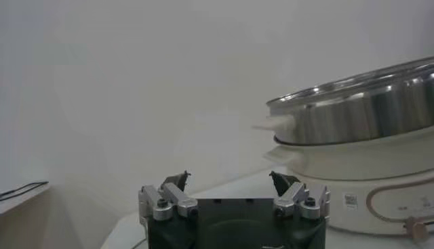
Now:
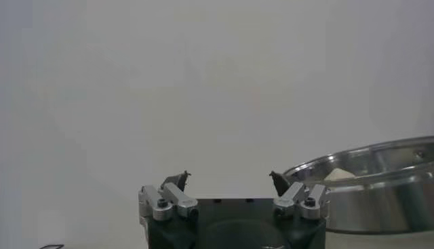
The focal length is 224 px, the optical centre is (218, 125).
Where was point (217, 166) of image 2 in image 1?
[200, 103]
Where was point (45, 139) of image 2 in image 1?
[9, 74]
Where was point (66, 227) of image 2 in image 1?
[48, 165]
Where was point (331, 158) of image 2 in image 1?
[316, 90]
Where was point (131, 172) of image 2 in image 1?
[111, 109]
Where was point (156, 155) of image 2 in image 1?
[136, 91]
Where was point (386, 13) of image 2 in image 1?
out of view
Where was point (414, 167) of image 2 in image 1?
[394, 75]
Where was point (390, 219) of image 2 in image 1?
[365, 127]
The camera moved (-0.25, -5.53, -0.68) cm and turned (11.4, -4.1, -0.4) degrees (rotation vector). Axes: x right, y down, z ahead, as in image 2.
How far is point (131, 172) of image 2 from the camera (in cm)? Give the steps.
Match in image 1: (111, 109)
Lens distortion: small
With the camera's turn undone = (111, 109) rotated by (-11.4, 4.1, 0.4) degrees = (130, 153)
Shift in y = 153 - 172 = -19 px
Pixels from centre = 153 - 125 = 28 px
Depth = (focal length * move down - pixels from centre * move ahead) / shift = (224 * (-5.53) - 28 * (-0.68)) / (-19) = (-1238.72 - (-19.04)) / (-19) = -1219.68 / (-19) = 64.2 cm
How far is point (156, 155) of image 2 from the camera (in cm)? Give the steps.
Match in image 1: (136, 91)
Lens distortion: small
With the camera's turn undone = (136, 91) rotated by (-11.4, 4.1, 0.4) degrees = (155, 136)
Shift in y = 136 - 155 = -19 px
Pixels from centre = 136 - 125 = 11 px
Depth = (focal length * move down - pixels from centre * move ahead) / shift = (224 * (-5.53) - 11 * (-0.68)) / (-19) = (-1238.72 - (-7.48)) / (-19) = -1231.24 / (-19) = 64.8 cm
